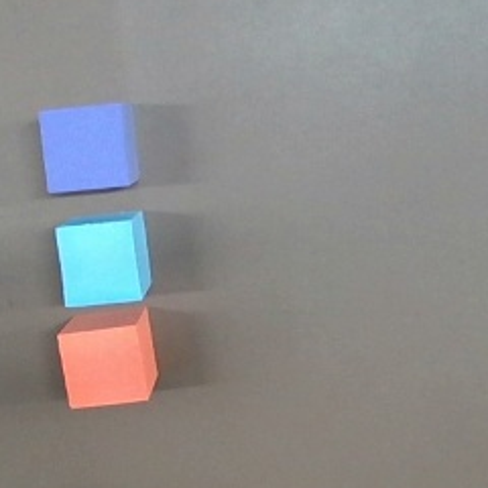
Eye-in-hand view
- If you slide a card upward over the picture from the bottom, which of the blue block at 92,153 or the orange block at 104,346 disappears later?
- the blue block
- Scanning this image right to left, as in Arabic, would you reach the blue block at 92,153 before or after the centre?
- after
- Should a centred tool travel towards or away from the left side of the frame to grab the blue block at 92,153?
- towards
